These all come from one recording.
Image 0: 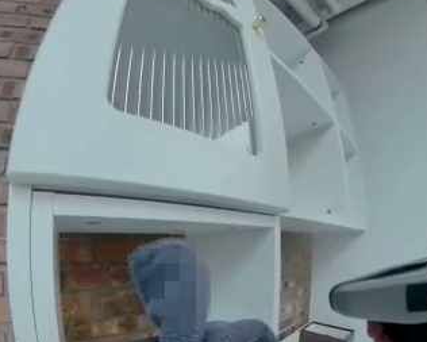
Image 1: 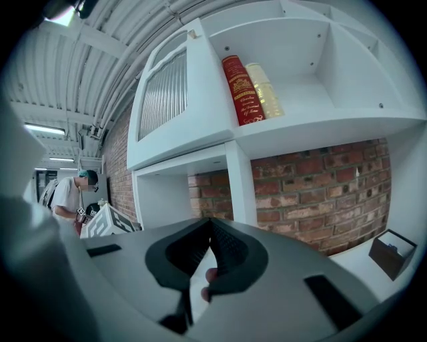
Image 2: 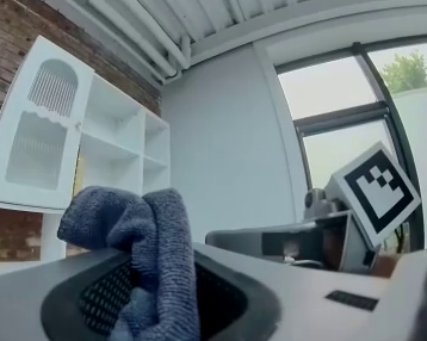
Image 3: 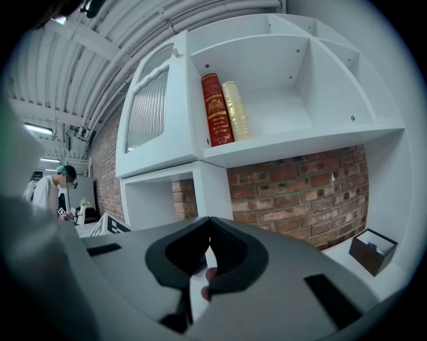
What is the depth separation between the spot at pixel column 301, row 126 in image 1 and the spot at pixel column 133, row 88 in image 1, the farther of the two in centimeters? That's about 91.4 cm.
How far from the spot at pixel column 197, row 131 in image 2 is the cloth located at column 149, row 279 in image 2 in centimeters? roughly 151.2 cm
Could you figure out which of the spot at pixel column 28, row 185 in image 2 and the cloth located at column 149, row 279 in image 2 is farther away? The spot at pixel column 28, row 185 in image 2 is further away.
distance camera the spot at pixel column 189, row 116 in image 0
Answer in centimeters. Estimated at 20.3 cm.
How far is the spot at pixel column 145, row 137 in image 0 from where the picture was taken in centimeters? It's 15.8 cm away.
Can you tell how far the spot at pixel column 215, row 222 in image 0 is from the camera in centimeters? 20.1 cm, roughly.
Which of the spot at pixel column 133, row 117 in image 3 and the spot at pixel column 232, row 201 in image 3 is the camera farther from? I think the spot at pixel column 232, row 201 in image 3.
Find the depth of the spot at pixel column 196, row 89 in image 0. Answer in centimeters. Roughly 22.2 cm from the viewpoint.
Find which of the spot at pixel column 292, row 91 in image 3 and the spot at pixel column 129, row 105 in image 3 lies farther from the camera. The spot at pixel column 292, row 91 in image 3 is the farther one.
